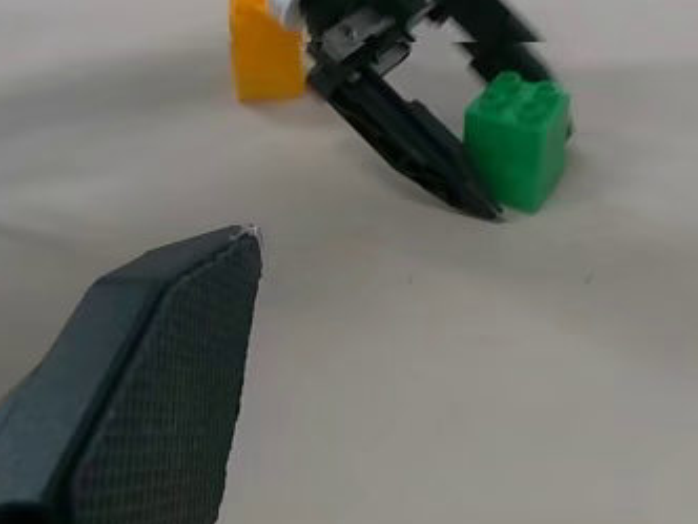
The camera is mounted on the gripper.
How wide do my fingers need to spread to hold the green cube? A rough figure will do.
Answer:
Close to 35mm.
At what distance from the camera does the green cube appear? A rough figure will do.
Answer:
Roughly 287mm from the viewpoint.
